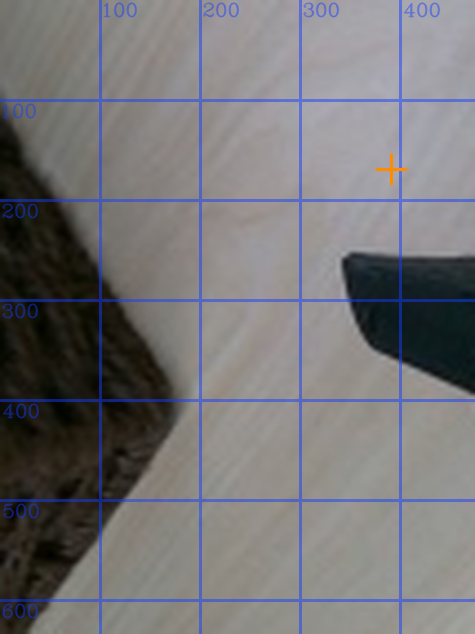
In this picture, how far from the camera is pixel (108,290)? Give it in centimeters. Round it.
24 cm
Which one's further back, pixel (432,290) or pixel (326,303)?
Pixel (326,303)
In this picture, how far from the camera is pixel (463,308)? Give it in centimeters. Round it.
7 cm
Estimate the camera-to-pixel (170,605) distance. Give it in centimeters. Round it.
24 cm
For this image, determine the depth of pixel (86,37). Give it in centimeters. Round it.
24 cm
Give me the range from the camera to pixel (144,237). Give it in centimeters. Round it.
23 cm
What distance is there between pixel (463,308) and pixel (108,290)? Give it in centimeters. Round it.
17 cm
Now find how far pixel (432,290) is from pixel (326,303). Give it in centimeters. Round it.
12 cm
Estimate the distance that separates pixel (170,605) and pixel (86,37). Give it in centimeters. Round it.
14 cm
